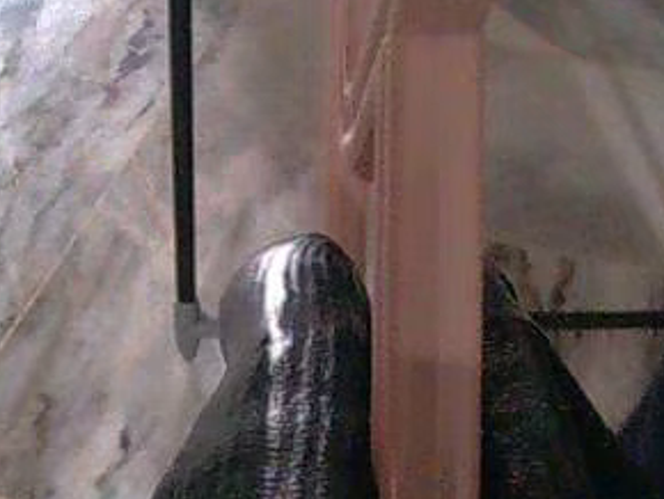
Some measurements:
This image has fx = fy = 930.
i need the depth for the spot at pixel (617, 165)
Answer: I'd estimate 106.7cm.
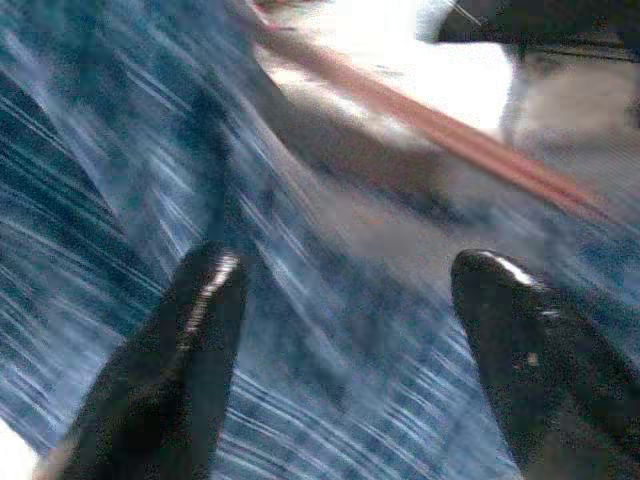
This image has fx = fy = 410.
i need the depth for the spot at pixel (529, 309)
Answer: I'd estimate 7.3cm.
